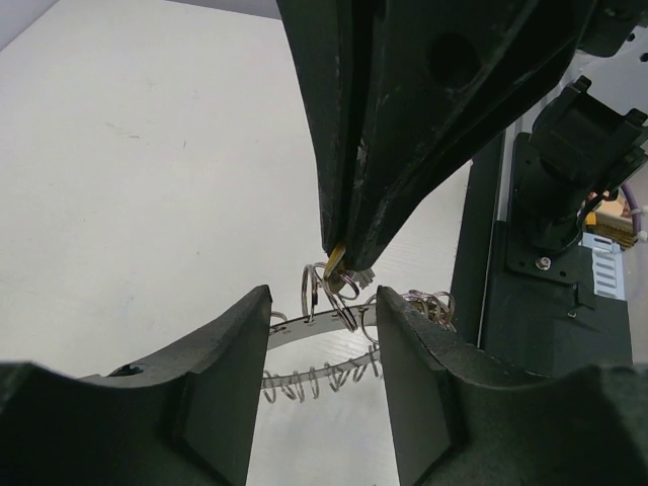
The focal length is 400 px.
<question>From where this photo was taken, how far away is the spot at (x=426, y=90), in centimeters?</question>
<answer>Close to 6.8 cm.</answer>
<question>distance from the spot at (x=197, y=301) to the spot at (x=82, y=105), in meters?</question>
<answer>approx 0.347 m</answer>
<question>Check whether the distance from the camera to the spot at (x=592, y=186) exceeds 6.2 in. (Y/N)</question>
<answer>Y.</answer>
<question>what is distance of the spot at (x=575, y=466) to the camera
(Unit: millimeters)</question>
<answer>Roughly 37 mm.</answer>
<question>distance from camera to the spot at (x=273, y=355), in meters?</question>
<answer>Its depth is about 0.362 m.</answer>
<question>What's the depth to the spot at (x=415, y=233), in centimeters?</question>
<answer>I'd estimate 43.2 cm.</answer>
